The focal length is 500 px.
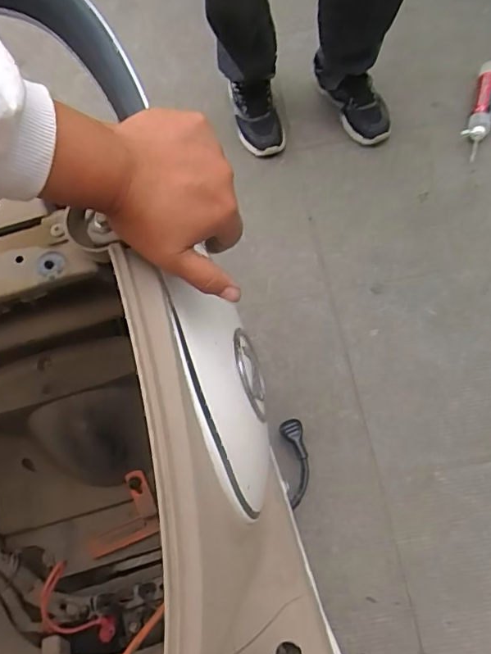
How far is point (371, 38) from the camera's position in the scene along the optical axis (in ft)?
3.587

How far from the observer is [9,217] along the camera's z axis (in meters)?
0.397

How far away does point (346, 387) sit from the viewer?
1025 millimetres

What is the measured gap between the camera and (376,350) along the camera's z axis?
3.435ft

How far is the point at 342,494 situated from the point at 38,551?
1.781 feet

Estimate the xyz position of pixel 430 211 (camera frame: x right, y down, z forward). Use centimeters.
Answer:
(43.4, -26.9, 117.9)

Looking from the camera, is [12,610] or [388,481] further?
[388,481]

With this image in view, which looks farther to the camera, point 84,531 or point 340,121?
point 340,121

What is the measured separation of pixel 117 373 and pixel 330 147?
38.71 inches

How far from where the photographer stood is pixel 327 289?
44.52 inches

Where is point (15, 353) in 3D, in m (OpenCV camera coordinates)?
(-0.227, 0.027, 0.504)

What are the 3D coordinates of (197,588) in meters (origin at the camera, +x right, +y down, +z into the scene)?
(-0.032, 0.172, 0.329)

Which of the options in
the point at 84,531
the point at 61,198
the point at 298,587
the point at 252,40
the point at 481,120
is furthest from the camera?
the point at 481,120

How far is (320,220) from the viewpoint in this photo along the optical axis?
1.202 meters

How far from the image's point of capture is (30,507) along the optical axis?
25.16 inches

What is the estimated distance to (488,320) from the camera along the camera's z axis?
3.485 ft

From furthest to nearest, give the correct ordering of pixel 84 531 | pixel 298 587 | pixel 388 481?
1. pixel 388 481
2. pixel 84 531
3. pixel 298 587

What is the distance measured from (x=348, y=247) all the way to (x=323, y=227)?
0.082 m

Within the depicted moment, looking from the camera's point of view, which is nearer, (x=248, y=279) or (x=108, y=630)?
(x=108, y=630)

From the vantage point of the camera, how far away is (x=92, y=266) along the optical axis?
37.9 centimetres

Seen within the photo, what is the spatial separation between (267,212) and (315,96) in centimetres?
38.6

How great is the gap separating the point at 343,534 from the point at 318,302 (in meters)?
0.473

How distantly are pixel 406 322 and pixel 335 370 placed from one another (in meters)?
0.190
